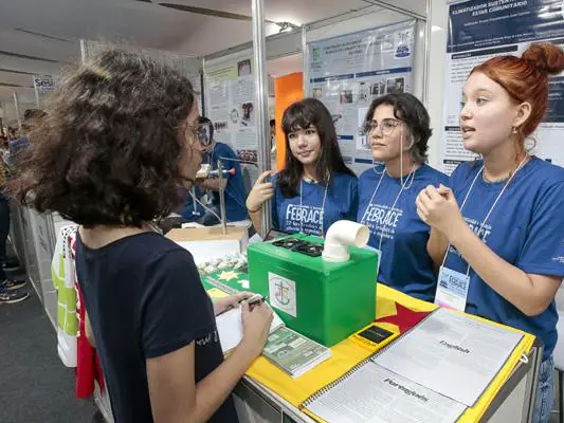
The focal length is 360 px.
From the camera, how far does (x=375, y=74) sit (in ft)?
7.25

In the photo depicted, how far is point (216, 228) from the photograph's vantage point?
67.8 inches

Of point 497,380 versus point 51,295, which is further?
point 51,295

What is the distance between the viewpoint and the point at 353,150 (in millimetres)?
2404

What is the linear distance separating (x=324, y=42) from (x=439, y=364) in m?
2.26

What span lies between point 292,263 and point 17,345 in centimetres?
279

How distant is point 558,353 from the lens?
53.6 inches

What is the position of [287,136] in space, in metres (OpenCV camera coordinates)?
(0.03, -0.36, 1.76)

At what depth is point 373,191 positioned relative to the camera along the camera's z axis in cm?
149

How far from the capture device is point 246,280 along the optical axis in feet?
4.05

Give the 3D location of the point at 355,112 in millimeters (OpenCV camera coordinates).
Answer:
(481, -649, 2350)

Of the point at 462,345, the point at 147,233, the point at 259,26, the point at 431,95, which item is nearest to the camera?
the point at 147,233

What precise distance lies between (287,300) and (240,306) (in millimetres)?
125

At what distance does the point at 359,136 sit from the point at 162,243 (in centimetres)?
196

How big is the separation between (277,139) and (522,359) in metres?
4.03

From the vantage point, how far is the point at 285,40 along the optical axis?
278 centimetres

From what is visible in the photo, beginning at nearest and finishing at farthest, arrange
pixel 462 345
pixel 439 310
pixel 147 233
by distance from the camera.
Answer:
pixel 147 233, pixel 462 345, pixel 439 310

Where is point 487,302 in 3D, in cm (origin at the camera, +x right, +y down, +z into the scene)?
(55, 25, 95)

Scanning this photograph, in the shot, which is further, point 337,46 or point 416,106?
point 337,46

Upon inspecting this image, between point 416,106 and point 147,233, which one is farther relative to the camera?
point 416,106

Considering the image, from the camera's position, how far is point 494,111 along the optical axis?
0.92 meters

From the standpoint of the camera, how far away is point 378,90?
220 centimetres

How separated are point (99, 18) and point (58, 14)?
0.41 metres
